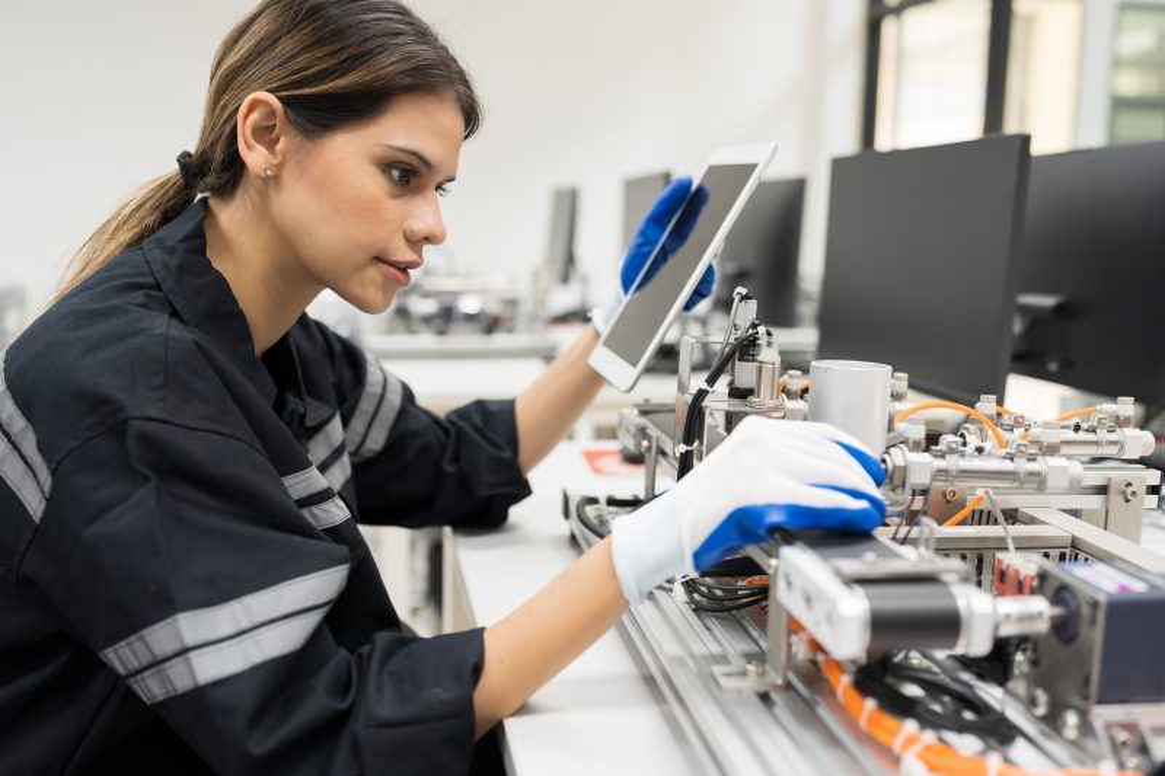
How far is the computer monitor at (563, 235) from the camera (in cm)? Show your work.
Endpoints: (562, 187), (559, 284)
Real span ≈ 39.7 cm
Span in the image = √((562 - 559)² + (284 - 187)²) = 97 px
Focal length ≈ 960 px
Depth = focal length · real span / span in the image = 960 · 39.7 / 97 = 392.9 cm
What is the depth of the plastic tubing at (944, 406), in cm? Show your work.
Endpoints: (896, 414), (1007, 441)
Real span ≈ 11.6 cm
Span in the image = √((1007 - 896)² + (441 - 414)²) = 114 px
Depth = focal length · real span / span in the image = 960 · 11.6 / 114 = 97.7 cm
